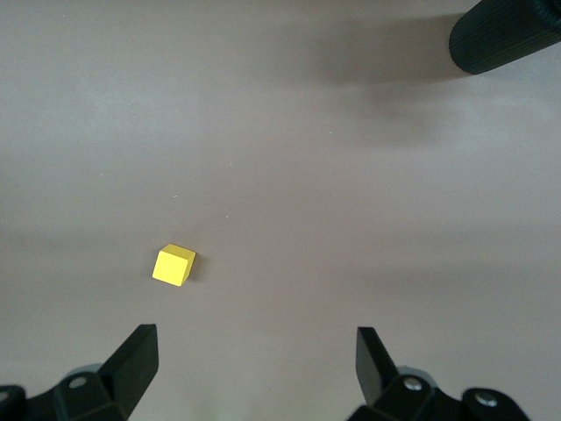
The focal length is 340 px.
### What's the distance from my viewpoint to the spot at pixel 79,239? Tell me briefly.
Depth: 600 millimetres.

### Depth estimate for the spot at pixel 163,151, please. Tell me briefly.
It's 571 millimetres away.

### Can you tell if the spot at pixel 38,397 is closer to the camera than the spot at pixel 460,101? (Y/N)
Y

